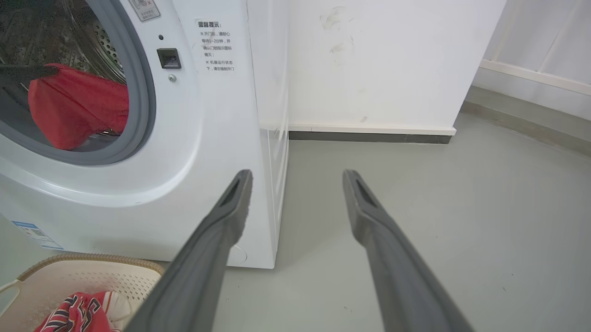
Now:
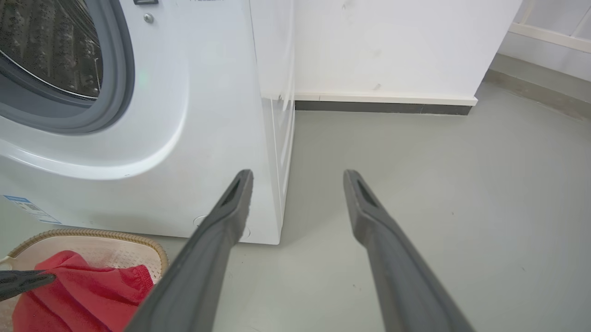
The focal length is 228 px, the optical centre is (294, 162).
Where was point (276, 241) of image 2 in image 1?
[271, 266]
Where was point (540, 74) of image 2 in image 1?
[514, 105]
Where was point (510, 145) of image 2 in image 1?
[488, 172]
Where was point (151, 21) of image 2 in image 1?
[174, 80]
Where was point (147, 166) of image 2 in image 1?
[157, 195]
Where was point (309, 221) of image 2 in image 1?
[302, 245]
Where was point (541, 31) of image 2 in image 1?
[512, 67]
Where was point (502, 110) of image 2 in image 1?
[480, 139]
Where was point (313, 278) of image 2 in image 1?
[307, 301]
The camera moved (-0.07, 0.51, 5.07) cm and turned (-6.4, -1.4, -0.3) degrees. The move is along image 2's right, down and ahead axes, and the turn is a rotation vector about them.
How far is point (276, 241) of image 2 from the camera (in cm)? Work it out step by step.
Match in image 1: (271, 266)
Lens distortion: small
Corrected for the turn = (271, 266) rotated by (6.4, 1.4, 0.3) degrees = (277, 236)
Parallax in y = 236 − 241 = -5 px, too small to triangulate
Depth by eye ≈ 49.3 cm
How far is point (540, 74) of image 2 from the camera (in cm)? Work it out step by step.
Match in image 1: (514, 105)
Lens distortion: too large to triangulate
Depth by eye ≈ 101.1 cm
